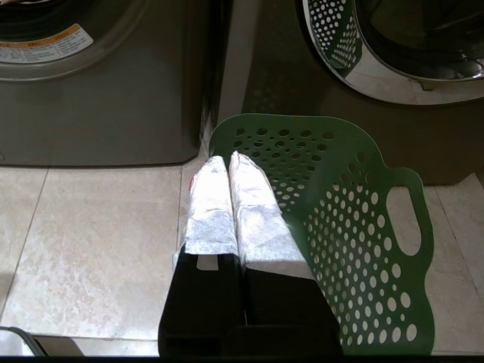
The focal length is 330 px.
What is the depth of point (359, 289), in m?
0.56
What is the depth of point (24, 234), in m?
0.73
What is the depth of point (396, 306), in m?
0.47
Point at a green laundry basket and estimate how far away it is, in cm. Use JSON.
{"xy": [316, 153], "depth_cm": 61.5}
